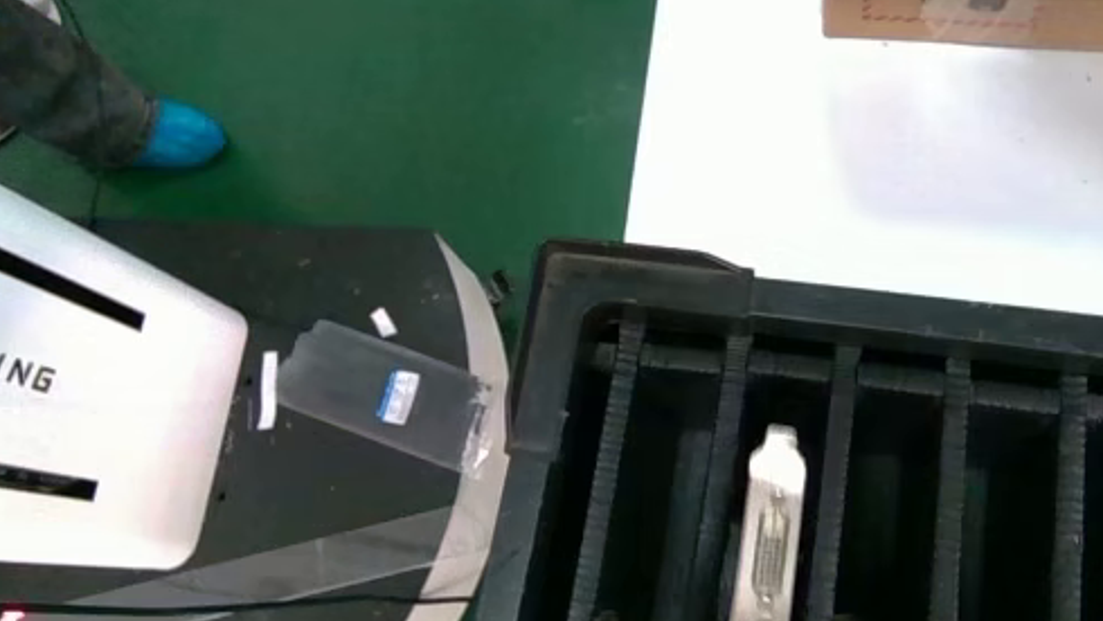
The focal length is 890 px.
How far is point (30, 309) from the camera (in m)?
0.69
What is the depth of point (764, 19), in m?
0.52
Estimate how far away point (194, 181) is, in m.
1.34
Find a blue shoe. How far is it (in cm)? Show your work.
Location: (167, 133)
Opposite edges: (173, 170), (196, 109)
Size in the image = √((196 - 173)² + (170 - 109)²) = 65 px
Real size ≈ 9.8 cm
Distance = focal length · real size / size in the image = 890 · 9.8 / 65 = 134.2 cm
